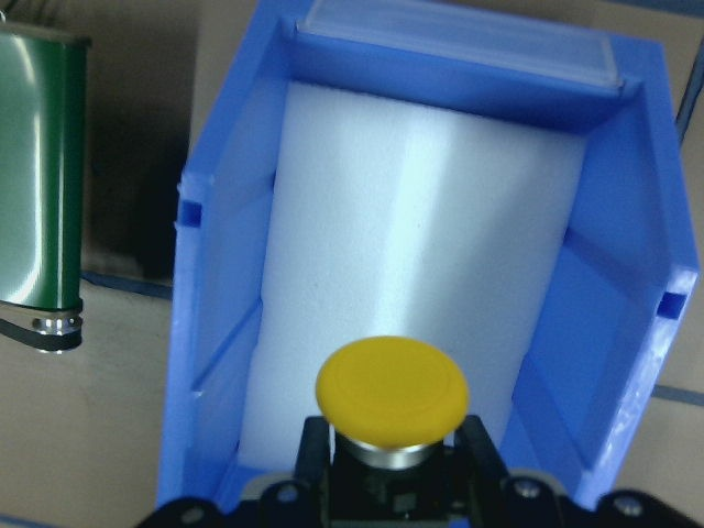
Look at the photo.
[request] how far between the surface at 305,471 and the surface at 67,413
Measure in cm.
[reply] 35.9cm
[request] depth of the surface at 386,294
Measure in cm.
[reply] 31.4cm
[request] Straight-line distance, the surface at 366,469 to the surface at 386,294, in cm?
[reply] 18.1cm
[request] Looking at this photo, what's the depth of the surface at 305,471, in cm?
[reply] 12.4cm
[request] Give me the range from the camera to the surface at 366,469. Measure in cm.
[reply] 13.7cm
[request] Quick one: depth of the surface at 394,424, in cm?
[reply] 13.3cm
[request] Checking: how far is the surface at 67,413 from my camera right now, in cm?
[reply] 40.4cm
